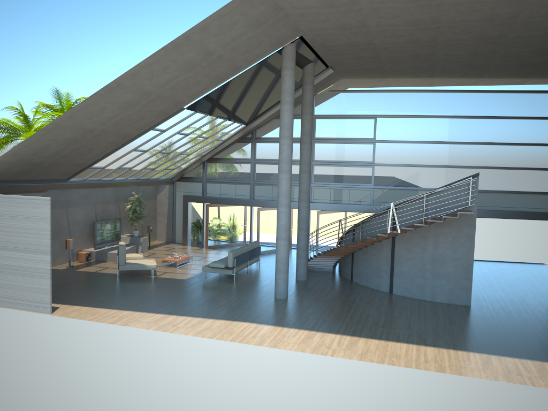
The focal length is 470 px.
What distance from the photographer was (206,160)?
20.9 m

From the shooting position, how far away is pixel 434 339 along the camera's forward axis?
33.7 feet

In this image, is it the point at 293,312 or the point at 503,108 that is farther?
the point at 503,108

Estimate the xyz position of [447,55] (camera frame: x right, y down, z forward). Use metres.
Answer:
(5.19, -4.50, 14.23)

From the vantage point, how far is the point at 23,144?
11213mm

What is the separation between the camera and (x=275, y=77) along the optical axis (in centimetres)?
1463

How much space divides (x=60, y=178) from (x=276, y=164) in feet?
27.4

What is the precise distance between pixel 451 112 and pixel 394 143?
7.77 feet

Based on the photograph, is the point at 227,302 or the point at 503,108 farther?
the point at 503,108

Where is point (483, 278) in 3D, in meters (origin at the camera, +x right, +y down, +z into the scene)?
(7.31, 2.53, 16.55)

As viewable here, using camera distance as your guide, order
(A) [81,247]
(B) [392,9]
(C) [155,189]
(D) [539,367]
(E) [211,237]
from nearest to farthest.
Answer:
(D) [539,367]
(B) [392,9]
(A) [81,247]
(E) [211,237]
(C) [155,189]

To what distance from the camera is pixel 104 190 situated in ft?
61.4

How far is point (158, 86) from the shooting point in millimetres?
11543

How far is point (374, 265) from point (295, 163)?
6.34 m

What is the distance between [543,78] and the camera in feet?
56.2

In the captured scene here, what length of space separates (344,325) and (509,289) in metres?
7.08

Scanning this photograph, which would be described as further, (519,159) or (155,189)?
(155,189)

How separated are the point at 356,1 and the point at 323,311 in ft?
23.9

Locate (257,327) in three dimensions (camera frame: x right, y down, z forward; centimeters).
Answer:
(-37, 275, 1072)

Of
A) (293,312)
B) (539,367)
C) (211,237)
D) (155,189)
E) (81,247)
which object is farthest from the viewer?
(155,189)

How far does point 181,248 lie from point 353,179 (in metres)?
8.02

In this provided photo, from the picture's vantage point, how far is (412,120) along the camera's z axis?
18.1 meters

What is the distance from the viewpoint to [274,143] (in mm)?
19551
